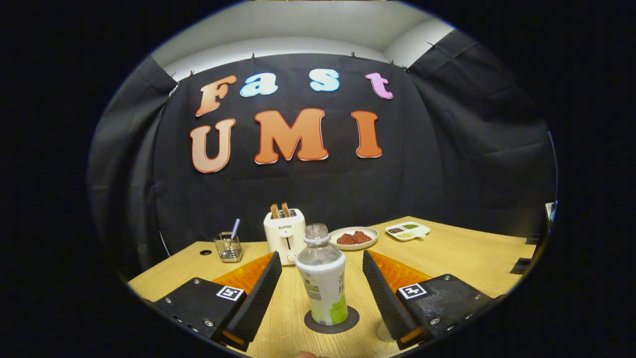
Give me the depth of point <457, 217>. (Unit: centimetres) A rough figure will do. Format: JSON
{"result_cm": 75}
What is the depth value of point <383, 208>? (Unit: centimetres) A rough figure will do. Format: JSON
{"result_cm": 76}
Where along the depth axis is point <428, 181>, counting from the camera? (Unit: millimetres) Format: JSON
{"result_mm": 816}
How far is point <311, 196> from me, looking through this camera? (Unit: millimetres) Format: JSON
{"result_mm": 680}
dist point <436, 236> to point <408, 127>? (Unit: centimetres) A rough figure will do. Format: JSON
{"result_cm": 72}
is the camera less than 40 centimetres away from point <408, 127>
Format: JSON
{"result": false}
